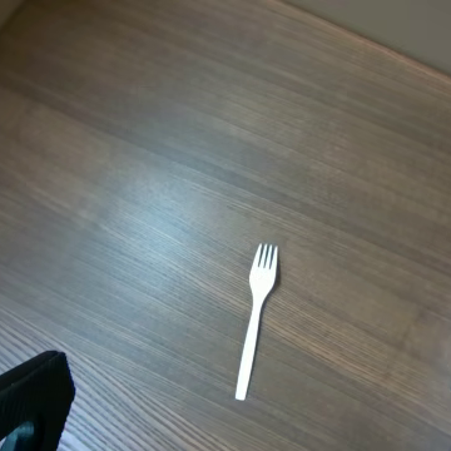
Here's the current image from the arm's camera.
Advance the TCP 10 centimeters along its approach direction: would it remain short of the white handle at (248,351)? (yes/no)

Yes.

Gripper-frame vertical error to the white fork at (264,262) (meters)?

down 0.165

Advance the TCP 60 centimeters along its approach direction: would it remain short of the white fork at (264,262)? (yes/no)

No.

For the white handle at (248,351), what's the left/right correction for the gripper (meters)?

left 0.020

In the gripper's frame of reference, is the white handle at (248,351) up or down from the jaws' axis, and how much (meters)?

down 0.240

